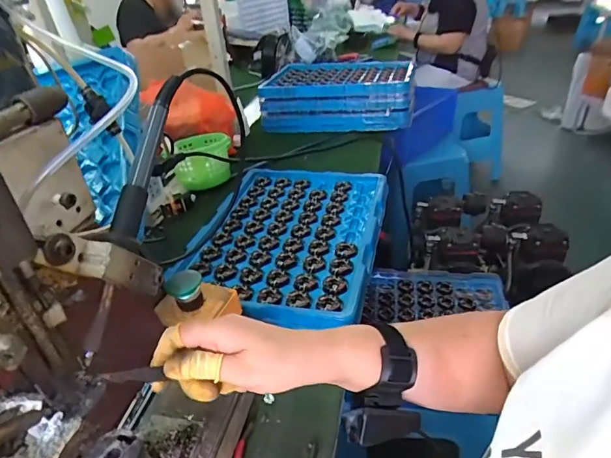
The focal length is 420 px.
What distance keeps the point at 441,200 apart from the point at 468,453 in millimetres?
632

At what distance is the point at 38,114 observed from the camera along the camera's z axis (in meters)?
0.222

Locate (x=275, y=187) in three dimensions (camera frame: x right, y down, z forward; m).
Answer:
(-0.055, -0.078, 0.779)

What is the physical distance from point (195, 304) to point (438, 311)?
0.510m

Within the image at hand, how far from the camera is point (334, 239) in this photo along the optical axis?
2.086ft

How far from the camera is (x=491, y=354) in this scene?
0.376 m

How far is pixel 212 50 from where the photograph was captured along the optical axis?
0.967m

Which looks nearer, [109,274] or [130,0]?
[109,274]

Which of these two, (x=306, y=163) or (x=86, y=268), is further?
(x=306, y=163)

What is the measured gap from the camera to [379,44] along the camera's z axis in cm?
194.6

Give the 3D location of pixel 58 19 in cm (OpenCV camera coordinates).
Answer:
(-30.5, -25.9, 51.9)

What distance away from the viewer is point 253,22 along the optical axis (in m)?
2.359

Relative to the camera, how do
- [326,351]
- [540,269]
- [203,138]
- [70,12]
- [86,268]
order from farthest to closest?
[540,269], [203,138], [70,12], [326,351], [86,268]

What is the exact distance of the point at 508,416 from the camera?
0.295 metres

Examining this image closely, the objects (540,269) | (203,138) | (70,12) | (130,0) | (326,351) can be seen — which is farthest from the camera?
(130,0)

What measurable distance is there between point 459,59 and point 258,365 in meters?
2.070

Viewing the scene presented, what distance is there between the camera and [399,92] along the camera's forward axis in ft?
3.130

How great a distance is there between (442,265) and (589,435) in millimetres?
783

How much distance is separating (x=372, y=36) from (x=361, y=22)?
0.905m

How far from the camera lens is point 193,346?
1.064 ft

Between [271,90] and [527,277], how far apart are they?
754 millimetres

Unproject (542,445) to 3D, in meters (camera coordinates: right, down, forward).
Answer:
(0.145, 0.133, 0.258)

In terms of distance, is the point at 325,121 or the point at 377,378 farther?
the point at 325,121
